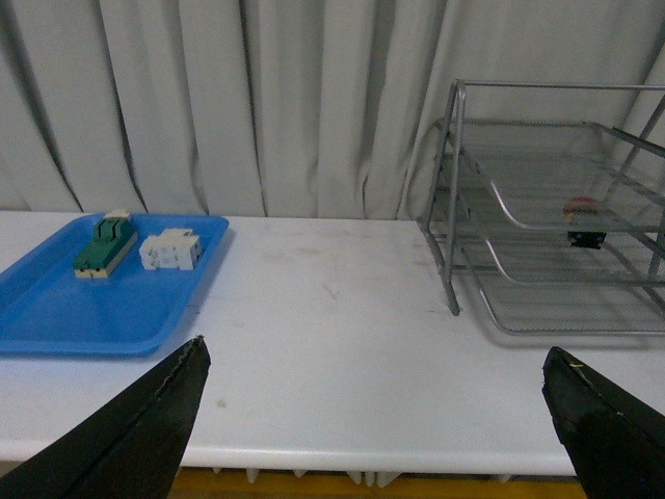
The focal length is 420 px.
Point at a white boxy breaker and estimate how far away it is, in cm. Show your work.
Location: (168, 251)
Edges: (139, 250), (202, 250)
Apparent size = 202 - 139 = 63 px
Physical size ≈ 8.7 cm
Distance from the camera = focal length · physical size / apparent size = 420 · 8.7 / 63 = 58.0 cm
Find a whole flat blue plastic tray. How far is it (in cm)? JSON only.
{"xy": [105, 301], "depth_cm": 54.2}
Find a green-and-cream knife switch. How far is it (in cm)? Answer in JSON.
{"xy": [105, 246], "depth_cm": 61.0}
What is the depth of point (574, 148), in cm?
67.1
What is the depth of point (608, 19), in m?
0.571
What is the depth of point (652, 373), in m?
0.454
